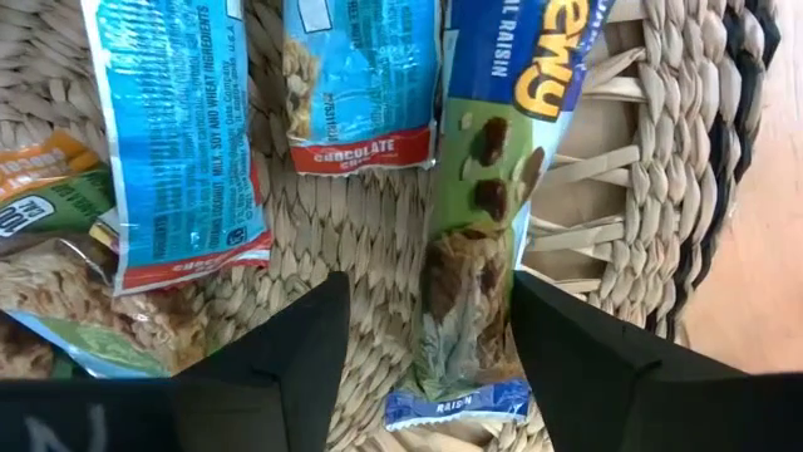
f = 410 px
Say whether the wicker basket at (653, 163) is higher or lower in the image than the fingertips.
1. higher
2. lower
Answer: 1. higher
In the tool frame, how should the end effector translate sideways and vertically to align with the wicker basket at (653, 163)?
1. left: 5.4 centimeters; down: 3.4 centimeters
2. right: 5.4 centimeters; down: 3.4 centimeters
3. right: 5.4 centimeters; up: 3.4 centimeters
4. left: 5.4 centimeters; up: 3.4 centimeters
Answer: 3. right: 5.4 centimeters; up: 3.4 centimeters
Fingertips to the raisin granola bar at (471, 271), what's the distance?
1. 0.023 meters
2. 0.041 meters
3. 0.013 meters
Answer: 1. 0.023 meters
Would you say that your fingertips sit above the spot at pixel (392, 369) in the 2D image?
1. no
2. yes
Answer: 2. yes
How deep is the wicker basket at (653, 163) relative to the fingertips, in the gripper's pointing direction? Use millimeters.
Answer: 5 millimeters
